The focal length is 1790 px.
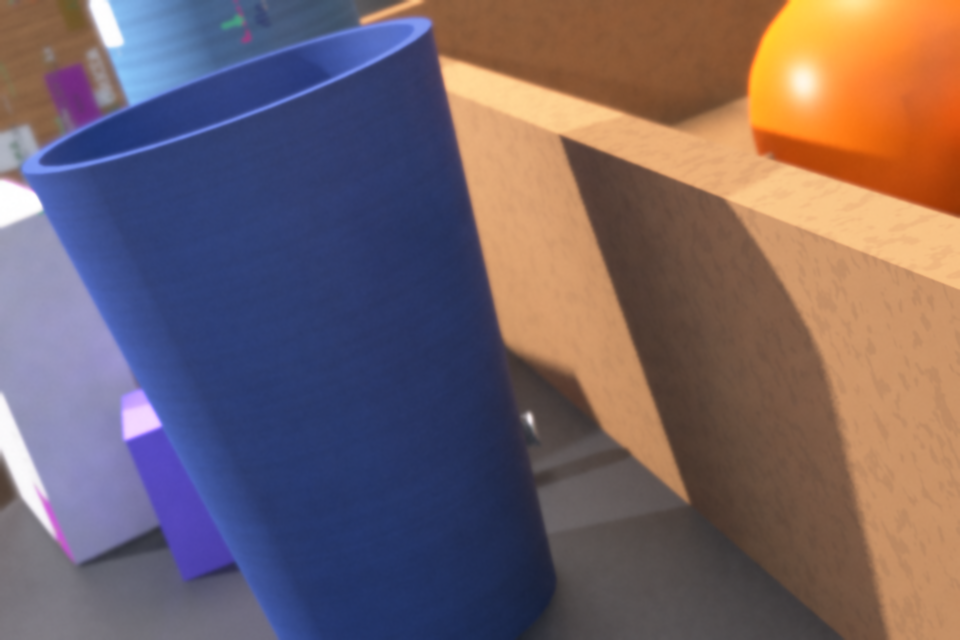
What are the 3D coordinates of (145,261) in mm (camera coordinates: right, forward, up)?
(-53, 282, 9)

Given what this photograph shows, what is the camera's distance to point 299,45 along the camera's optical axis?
1.101 ft

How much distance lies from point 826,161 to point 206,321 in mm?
167

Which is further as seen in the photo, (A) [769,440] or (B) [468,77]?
(B) [468,77]

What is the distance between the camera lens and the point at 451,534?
0.992 ft

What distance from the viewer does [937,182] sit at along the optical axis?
388 millimetres

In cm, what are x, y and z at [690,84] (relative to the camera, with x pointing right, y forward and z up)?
(7.5, 63.7, 8.4)

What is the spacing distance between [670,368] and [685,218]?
0.050 meters

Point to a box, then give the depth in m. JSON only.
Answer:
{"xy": [63, 392], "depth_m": 0.414}

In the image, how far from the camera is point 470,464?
303mm

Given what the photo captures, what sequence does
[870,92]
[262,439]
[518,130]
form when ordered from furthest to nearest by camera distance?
1. [870,92]
2. [518,130]
3. [262,439]

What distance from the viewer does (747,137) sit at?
587mm

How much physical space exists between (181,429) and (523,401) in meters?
0.141

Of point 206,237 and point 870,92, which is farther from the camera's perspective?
point 870,92

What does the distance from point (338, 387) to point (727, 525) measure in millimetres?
80

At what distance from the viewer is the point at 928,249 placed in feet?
0.667

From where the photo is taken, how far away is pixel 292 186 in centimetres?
27.5

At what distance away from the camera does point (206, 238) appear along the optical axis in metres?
0.277
